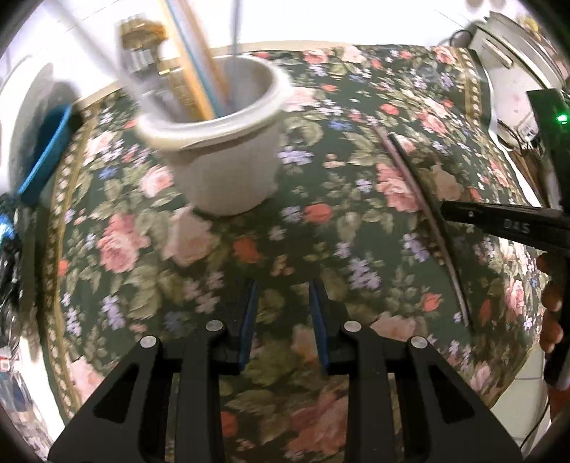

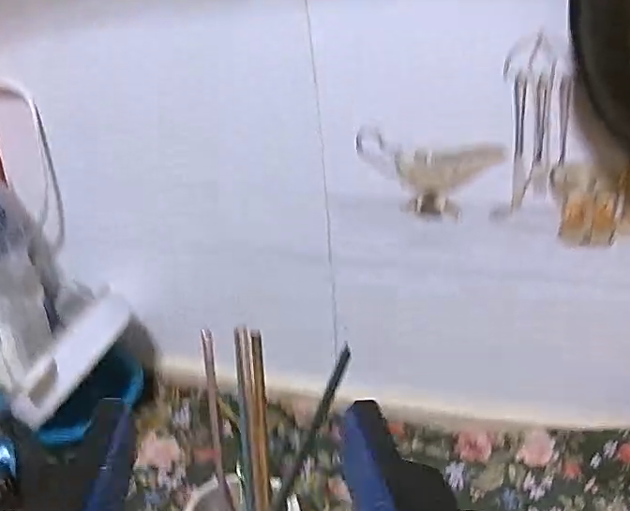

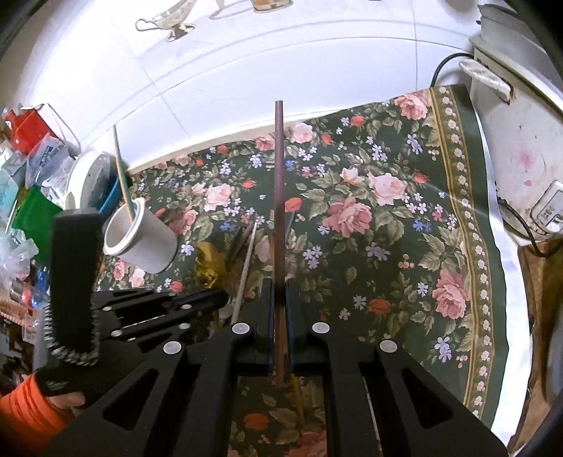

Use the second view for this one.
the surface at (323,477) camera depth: 57.2 cm
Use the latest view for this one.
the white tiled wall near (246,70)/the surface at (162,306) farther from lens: the white tiled wall near (246,70)
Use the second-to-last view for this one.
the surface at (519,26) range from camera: 42.5 cm
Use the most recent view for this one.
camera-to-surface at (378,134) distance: 26.9 cm
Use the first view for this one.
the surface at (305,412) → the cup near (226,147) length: 17.5 cm
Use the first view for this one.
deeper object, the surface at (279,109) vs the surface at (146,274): the surface at (146,274)
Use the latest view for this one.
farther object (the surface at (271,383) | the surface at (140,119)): the surface at (140,119)
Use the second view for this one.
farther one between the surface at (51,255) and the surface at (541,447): the surface at (51,255)
